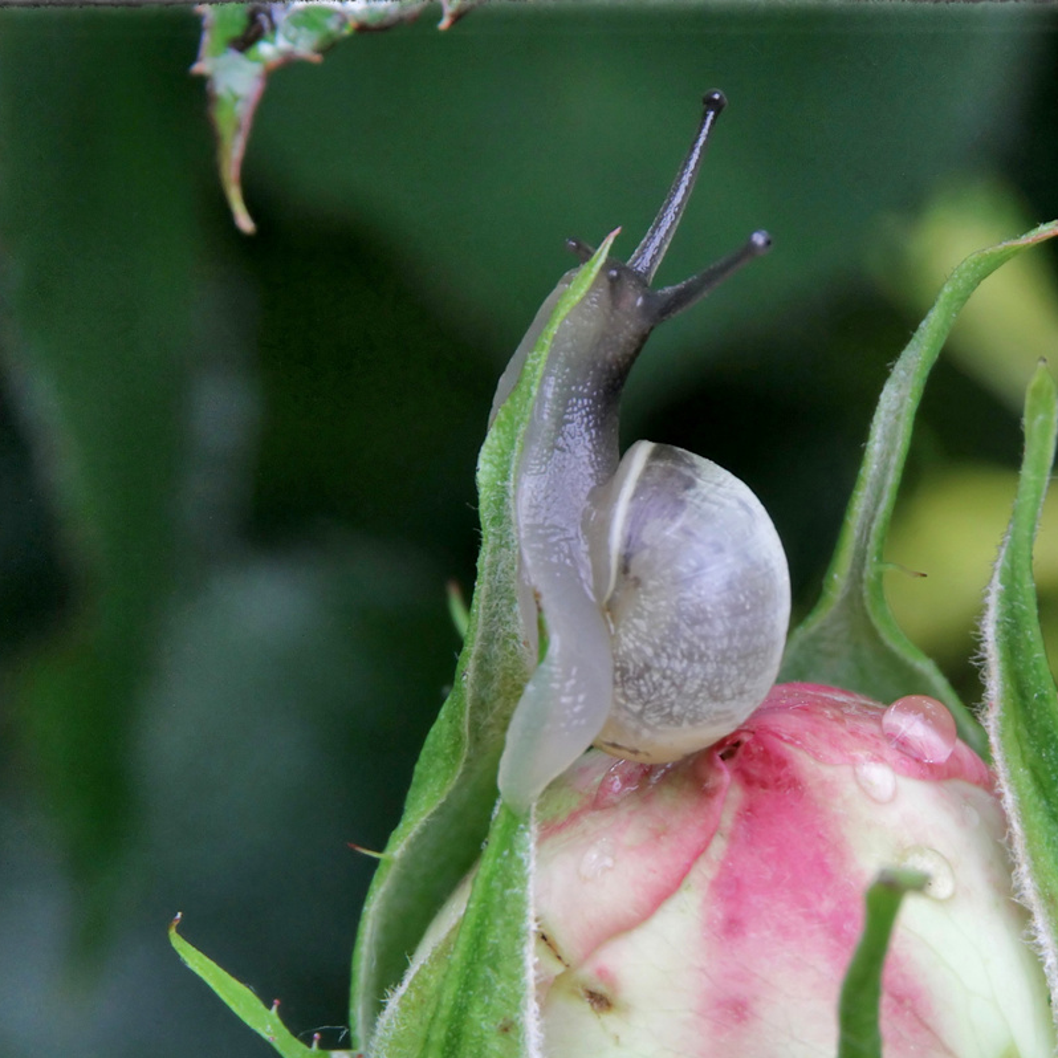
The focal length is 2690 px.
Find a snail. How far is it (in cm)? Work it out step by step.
Position in the image: (634, 542)
Edges: (634, 756), (712, 90)
Size in the image = sqrt((712 - 634)**2 + (756 - 90)**2) = 671 px
Physical size ~ 2.1 cm
Depth = focal length * physical size / size in the image = 2690 * 2.1 / 671 = 8.4 cm
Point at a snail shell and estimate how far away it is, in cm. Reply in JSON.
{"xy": [684, 601], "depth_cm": 8.2}
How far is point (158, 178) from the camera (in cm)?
11.8
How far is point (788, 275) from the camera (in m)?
0.122
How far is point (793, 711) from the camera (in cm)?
8.6
